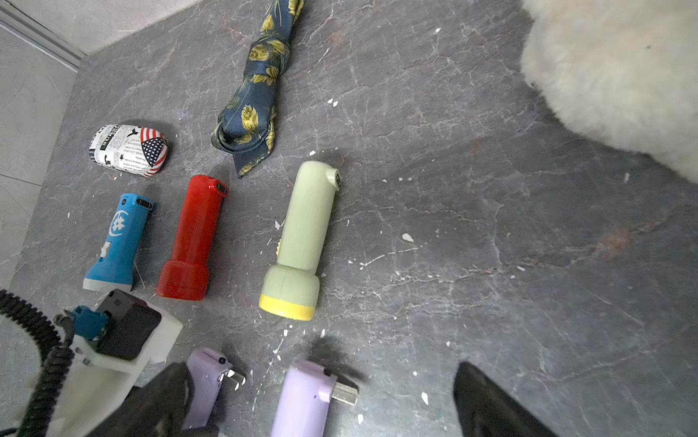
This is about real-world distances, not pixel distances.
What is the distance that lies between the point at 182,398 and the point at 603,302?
21.9 cm

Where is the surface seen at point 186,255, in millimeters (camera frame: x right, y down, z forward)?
(-162, 34, 260)

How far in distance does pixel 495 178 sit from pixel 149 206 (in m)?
0.39

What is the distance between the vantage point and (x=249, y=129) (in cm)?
27.4

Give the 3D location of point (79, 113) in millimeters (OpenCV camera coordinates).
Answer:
(-525, -190, 489)

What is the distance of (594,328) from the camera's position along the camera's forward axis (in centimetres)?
17.3

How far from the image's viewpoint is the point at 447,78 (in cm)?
23.8

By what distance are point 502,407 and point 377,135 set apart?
210 mm

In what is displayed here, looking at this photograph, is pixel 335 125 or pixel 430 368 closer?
pixel 430 368

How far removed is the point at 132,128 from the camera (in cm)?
34.7

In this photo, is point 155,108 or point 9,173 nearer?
point 155,108

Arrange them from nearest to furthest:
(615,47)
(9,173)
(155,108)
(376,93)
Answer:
(615,47) → (376,93) → (155,108) → (9,173)

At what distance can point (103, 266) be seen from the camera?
0.29 metres

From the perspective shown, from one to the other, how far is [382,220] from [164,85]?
1.314 ft

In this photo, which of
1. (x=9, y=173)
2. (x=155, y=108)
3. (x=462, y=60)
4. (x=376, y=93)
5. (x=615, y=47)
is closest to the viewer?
(x=615, y=47)

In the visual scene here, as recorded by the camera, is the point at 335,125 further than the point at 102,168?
No

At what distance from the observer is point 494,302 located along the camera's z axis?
19.2 centimetres

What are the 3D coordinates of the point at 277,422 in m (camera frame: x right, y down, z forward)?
(-0.052, 0.136, 0.193)

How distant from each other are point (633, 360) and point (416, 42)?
25.6 centimetres

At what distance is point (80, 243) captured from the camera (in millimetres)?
390

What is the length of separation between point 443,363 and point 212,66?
0.42m

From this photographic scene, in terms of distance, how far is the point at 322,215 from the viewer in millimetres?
225

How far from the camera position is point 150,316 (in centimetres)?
17.8
